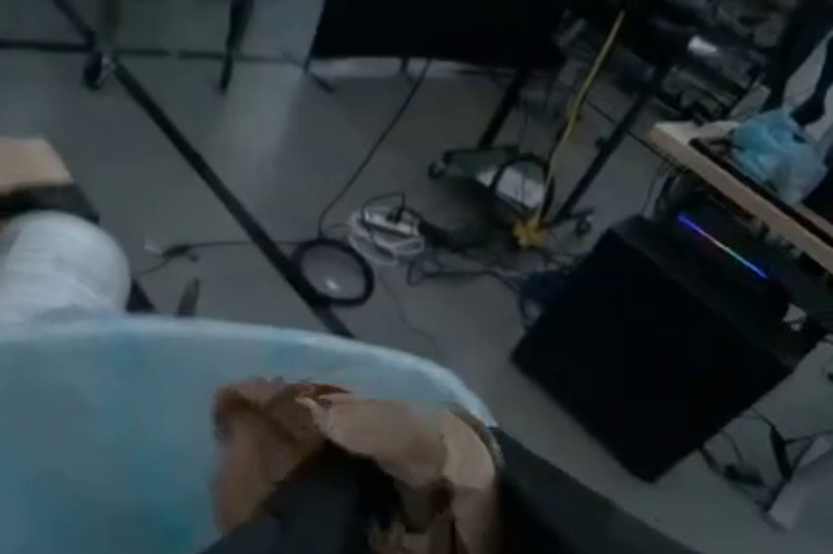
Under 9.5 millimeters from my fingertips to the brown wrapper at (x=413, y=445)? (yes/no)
No
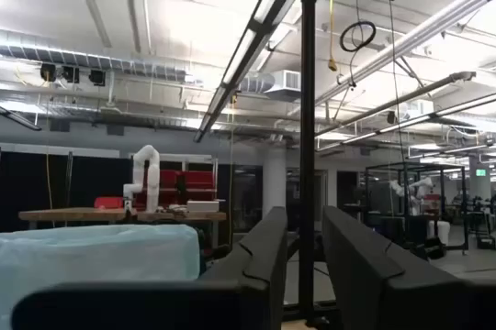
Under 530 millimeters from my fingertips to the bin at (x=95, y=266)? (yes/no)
Yes
